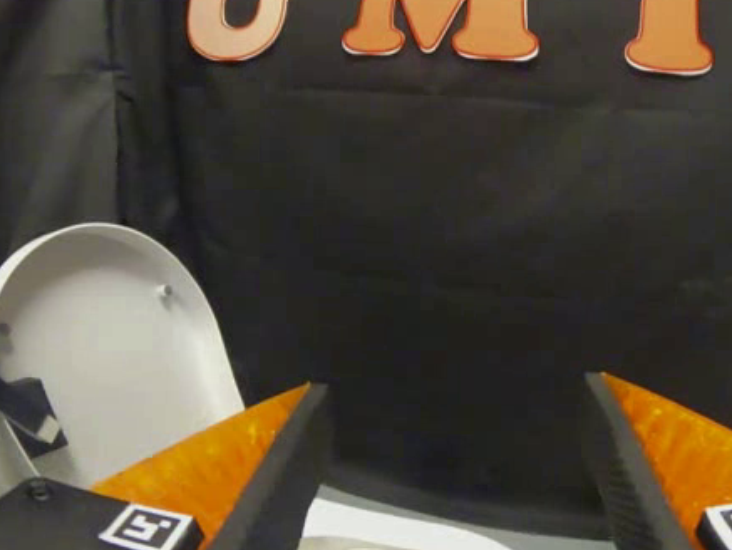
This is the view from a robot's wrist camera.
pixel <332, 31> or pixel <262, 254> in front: pixel <332, 31>
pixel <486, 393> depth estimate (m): 1.26
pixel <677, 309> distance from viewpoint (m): 1.03
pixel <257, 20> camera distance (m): 1.23
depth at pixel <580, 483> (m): 1.26
